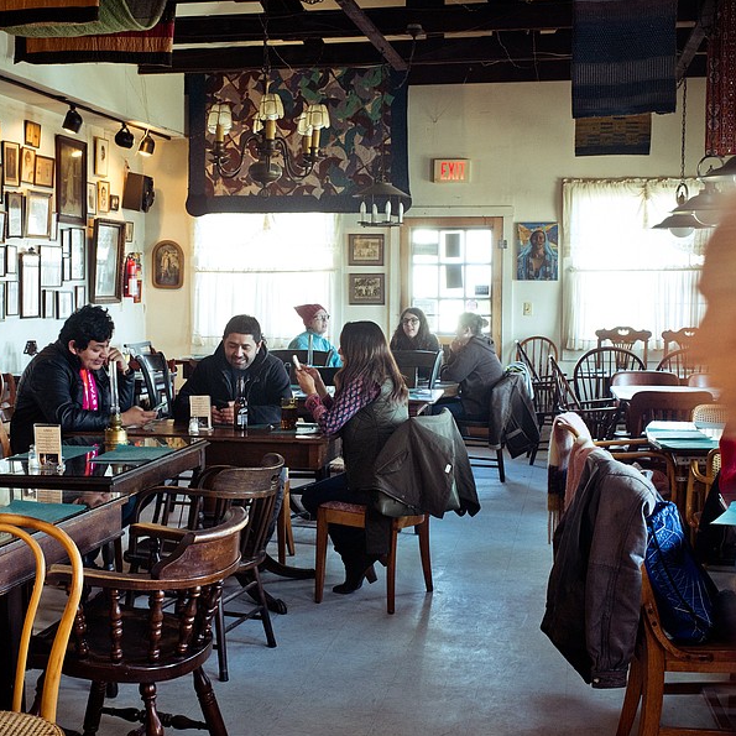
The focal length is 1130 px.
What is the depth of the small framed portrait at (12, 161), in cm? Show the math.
Edge pixels: (10, 142), (11, 185)
Real size: about 35.3 cm
Size in the image = sqrt((11 - 10)^2 + (185 - 142)^2) = 43 px
Depth = focal length * real size / size in the image = 1130 * 35.3 / 43 = 927.7 cm
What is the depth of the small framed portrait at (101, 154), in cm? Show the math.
Edge pixels: (100, 137), (100, 178)
Real size: about 38.7 cm
Size in the image = 178 - 137 = 41 px
Depth = focal length * real size / size in the image = 1130 * 38.7 / 41 = 1066.6 cm
